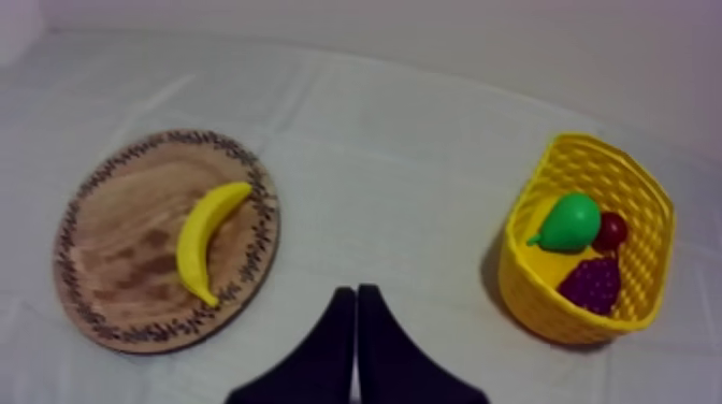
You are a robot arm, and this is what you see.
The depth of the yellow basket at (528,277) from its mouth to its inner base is 10.6 centimeters.
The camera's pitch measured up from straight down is 34°.
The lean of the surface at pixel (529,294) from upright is 9°.
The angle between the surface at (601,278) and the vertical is 85°.
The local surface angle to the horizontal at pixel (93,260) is 5°.
